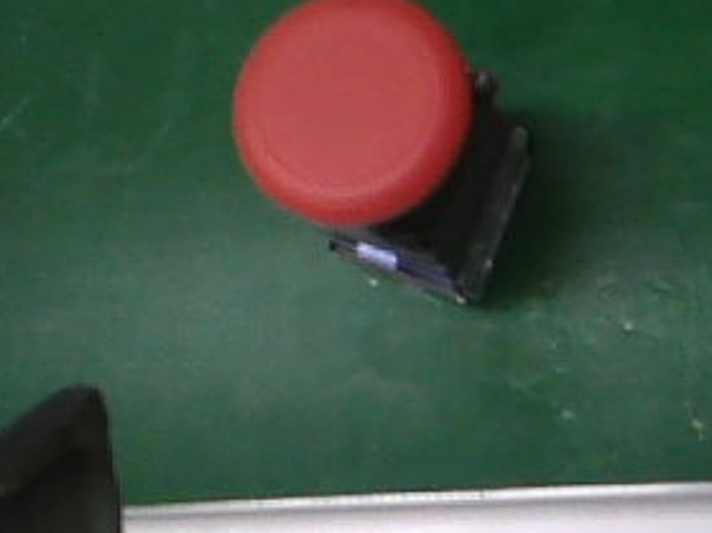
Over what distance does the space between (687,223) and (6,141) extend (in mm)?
153

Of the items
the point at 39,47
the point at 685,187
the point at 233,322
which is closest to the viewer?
the point at 685,187

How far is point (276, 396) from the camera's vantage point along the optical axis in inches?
10.59

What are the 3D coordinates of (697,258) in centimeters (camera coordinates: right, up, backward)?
(6.9, 0.1, -25.1)

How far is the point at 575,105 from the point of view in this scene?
0.863ft

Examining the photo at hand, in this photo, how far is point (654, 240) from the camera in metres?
0.254

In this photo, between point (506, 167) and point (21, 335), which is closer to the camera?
point (506, 167)

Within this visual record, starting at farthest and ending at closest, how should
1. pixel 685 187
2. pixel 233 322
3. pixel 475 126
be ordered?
pixel 233 322
pixel 685 187
pixel 475 126

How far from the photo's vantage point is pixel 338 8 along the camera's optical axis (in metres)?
0.202

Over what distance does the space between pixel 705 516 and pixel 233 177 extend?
0.140 m

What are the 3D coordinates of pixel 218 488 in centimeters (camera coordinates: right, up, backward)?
(-2.7, -4.4, -26.9)

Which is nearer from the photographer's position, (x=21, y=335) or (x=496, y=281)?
(x=496, y=281)

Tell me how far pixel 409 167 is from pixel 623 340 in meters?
0.079

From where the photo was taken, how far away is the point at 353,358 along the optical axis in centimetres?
26.6

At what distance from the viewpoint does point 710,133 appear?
254mm

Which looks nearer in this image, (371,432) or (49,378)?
(371,432)

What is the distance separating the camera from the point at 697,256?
0.823 feet

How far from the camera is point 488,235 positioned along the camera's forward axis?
0.787 ft

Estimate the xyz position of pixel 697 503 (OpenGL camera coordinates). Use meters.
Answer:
(0.083, -0.058, -0.308)

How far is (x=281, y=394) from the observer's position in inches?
10.59

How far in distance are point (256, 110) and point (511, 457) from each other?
0.094 meters

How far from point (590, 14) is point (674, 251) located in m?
0.056

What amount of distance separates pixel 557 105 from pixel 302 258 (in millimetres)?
63
